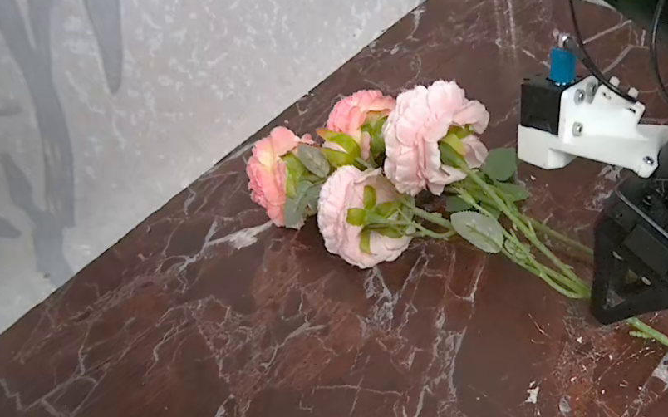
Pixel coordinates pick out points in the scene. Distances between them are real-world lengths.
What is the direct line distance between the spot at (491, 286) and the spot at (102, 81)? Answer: about 14.4 inches
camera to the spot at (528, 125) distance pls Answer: about 12.7 inches
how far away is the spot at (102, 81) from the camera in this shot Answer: about 22.5 inches
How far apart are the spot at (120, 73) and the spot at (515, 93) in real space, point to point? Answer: about 13.7 inches
